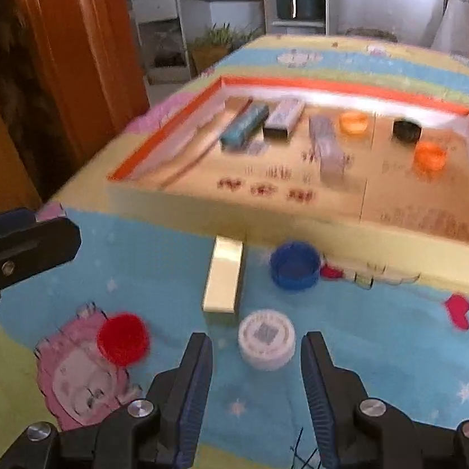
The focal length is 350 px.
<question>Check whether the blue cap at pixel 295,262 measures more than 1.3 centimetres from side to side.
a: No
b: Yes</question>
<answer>b</answer>
